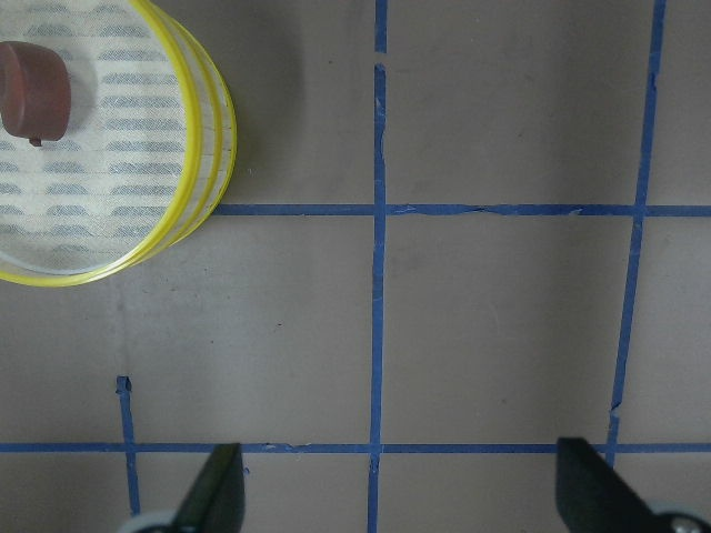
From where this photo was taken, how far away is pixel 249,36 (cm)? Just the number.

43.6

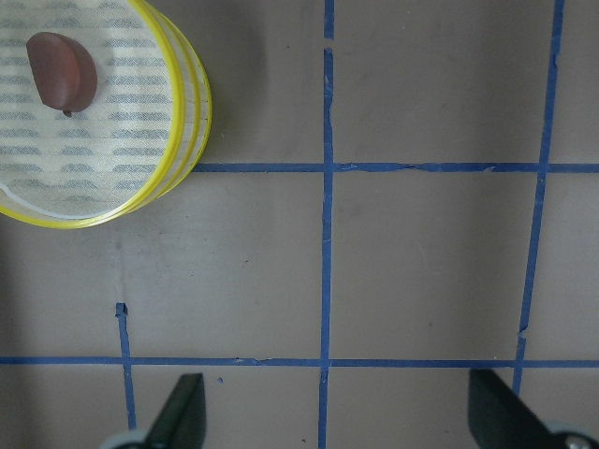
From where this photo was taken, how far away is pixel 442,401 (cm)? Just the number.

53.6

